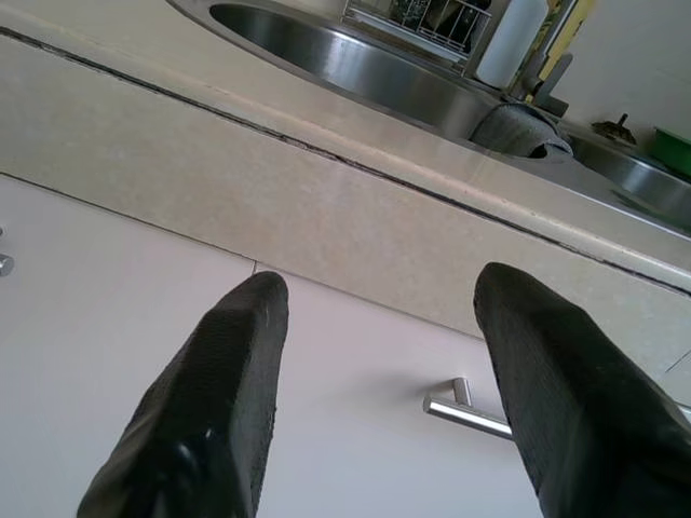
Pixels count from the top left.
[INFO] the surface at (500, 80) distance to camera (millimeters): 654
[INFO] the surface at (545, 134)/the surface at (416, 242) closer to camera: surface at (416, 242)
[INFO] lens-to-surface at (150, 244) distance (millimeters): 247
[INFO] which farther the surface at (659, 176) vs the surface at (444, 164): surface at (659, 176)
[INFO] the surface at (249, 139) camera range (millimeters): 201
[INFO] the surface at (416, 242) to the surface at (150, 244) dist (millimeters): 148
